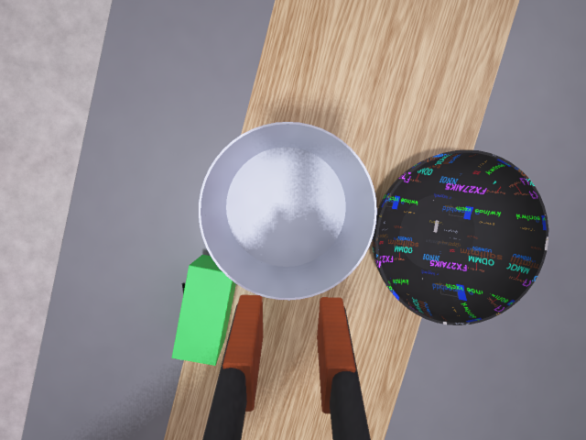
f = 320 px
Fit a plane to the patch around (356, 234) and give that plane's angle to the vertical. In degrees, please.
approx. 4 deg
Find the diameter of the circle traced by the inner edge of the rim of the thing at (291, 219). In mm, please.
approx. 128 mm
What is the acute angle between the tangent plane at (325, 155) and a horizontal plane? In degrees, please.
approx. 83 deg
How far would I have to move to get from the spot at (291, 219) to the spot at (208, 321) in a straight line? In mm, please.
approx. 120 mm
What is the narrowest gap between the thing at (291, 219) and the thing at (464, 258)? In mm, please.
approx. 13 mm
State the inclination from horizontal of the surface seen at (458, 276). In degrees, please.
approx. 27 deg
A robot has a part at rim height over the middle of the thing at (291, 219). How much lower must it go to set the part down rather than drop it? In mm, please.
approx. 78 mm
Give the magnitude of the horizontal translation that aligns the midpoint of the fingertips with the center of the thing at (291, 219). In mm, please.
approx. 36 mm
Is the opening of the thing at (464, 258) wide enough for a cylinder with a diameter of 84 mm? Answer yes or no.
yes
